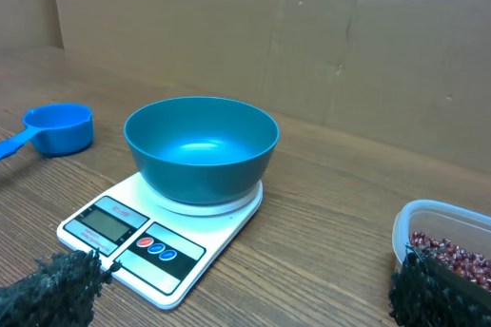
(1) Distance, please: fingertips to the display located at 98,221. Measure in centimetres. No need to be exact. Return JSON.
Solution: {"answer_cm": 27}
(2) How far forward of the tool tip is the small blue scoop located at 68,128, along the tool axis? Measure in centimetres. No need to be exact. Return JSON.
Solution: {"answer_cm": 33}
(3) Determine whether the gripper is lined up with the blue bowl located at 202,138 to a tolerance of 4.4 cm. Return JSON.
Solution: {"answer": false}
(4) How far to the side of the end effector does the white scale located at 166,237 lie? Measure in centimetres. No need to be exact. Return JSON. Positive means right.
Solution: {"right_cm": -9}
